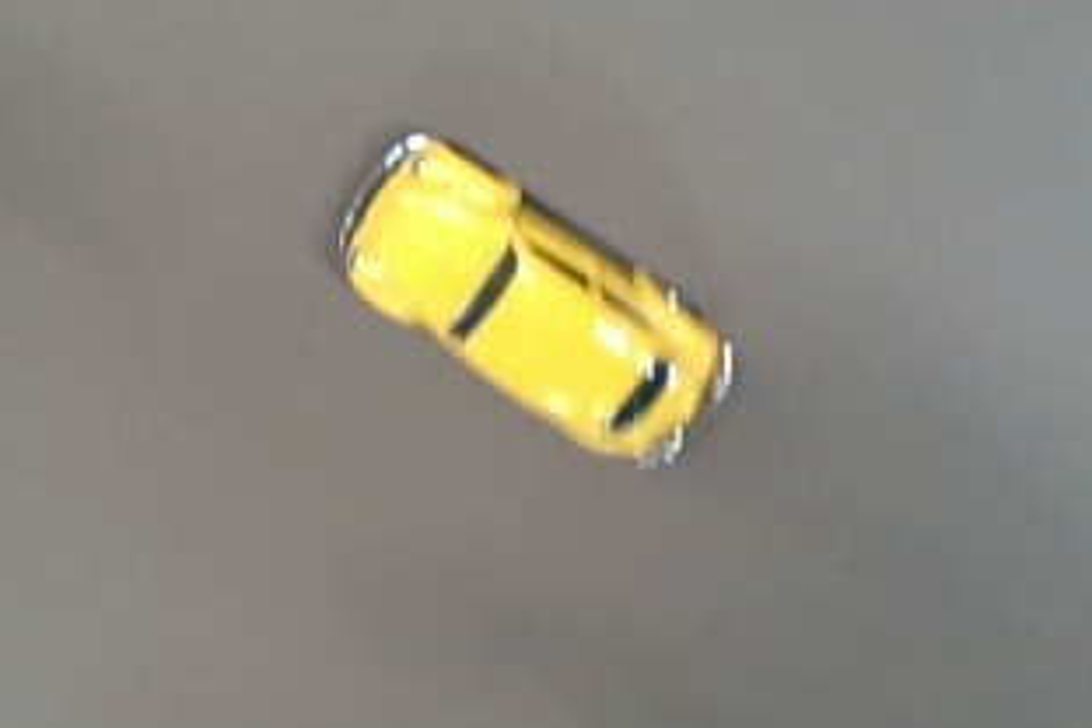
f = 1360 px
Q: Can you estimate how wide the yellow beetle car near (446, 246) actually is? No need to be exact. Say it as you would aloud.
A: five centimetres
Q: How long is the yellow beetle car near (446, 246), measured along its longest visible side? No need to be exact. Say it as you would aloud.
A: eleven centimetres
